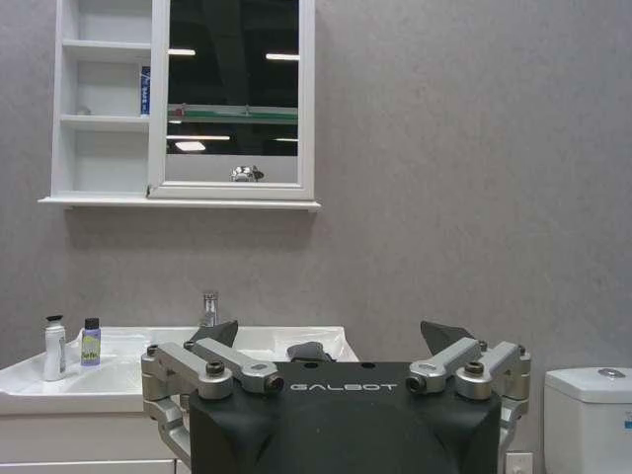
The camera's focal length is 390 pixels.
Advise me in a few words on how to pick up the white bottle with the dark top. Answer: Grip its body gently, keeping it upright.
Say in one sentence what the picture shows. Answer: A black gripper marked GALBOT faces a white sink with two bottles on it, below a mirrored cabinet and to the left of a white toilet tank.
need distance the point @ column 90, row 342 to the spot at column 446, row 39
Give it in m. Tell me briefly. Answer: About 1.39 meters.
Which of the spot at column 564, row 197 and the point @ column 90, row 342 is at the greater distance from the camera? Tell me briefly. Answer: The spot at column 564, row 197 is farther.
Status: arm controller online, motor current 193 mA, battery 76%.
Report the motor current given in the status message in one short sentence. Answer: The motor current is 193 mA.
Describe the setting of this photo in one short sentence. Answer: It is a bathroom with a plain grey wall.
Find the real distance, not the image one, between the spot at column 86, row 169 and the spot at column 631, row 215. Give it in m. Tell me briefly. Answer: 1.76 meters or so.
